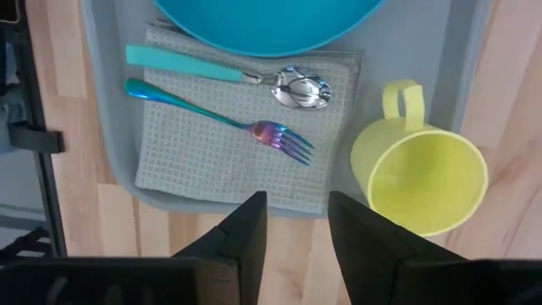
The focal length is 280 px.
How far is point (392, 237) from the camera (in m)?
0.068
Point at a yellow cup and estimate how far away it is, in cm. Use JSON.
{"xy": [420, 183], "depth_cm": 23.8}
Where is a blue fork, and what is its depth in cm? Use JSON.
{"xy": [219, 119], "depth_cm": 27.4}
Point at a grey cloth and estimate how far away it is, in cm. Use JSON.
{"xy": [229, 161], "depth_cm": 28.4}
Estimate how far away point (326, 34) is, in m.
0.238
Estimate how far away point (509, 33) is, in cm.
25.3
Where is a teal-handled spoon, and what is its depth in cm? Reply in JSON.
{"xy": [229, 76], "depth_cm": 26.0}
